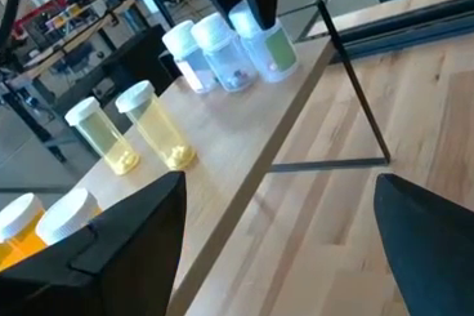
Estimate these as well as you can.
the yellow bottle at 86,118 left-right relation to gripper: Left
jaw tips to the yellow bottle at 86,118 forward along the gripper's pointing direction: 20.4 centimeters
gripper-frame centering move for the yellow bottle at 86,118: Left by 13.7 centimeters, then down by 5.2 centimeters
